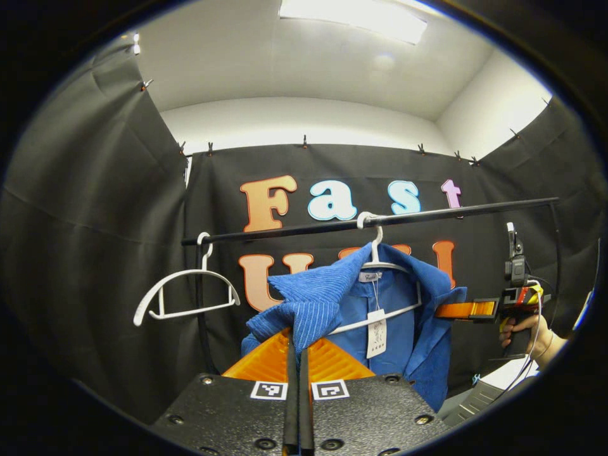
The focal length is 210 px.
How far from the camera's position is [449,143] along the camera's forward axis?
1.844 m

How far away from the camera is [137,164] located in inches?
19.94

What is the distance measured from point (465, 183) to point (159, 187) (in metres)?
1.761

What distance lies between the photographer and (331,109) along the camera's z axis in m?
1.881

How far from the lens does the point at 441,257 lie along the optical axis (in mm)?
846

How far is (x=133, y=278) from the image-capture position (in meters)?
0.461

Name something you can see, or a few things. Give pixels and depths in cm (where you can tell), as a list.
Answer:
- blue shirt (338, 304)
- paper tag (377, 333): 22.6 cm
- empty white hanger (183, 292)
- black rail (370, 221): 31.2 cm

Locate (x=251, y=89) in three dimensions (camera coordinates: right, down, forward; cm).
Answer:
(-59.9, -184.7, 178.7)

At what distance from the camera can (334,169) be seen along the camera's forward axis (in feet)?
3.324

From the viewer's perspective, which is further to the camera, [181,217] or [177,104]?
[177,104]

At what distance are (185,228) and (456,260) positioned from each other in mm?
1401

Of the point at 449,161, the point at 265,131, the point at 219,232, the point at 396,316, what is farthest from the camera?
the point at 265,131

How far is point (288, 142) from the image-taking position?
1118 millimetres

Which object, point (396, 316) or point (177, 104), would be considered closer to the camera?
point (396, 316)

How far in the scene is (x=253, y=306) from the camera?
78.4cm

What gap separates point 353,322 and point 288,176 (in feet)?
2.909

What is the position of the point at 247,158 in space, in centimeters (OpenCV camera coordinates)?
(-31.2, -44.2, 104.4)

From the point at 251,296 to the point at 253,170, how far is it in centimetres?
70.9
